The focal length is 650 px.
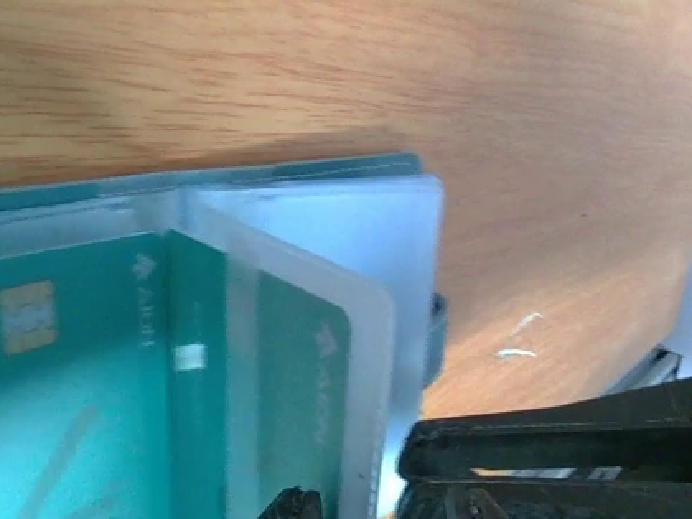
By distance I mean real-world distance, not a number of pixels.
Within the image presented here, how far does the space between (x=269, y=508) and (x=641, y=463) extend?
0.311 ft

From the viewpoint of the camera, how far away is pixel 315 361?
0.314ft

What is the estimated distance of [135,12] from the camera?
0.114m

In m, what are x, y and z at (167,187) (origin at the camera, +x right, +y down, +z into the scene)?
(-0.033, -0.013, 0.121)

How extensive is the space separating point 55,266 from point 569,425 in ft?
0.345

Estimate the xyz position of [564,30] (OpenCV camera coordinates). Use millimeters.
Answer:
(84, -88, 247)

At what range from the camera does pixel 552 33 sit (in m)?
0.241

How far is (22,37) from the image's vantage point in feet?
0.333

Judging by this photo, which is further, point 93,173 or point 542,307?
point 542,307

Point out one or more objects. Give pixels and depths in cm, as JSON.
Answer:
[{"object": "teal credit card", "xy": [9, 452], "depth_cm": 10.3}]

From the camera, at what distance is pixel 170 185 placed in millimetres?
123

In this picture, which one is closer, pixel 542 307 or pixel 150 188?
pixel 150 188

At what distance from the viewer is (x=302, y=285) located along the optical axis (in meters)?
0.098

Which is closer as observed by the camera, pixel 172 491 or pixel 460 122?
pixel 172 491

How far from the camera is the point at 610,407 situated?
0.461 ft

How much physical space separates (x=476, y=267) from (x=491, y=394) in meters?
0.072

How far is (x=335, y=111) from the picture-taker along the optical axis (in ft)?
0.521

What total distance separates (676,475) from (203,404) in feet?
0.346
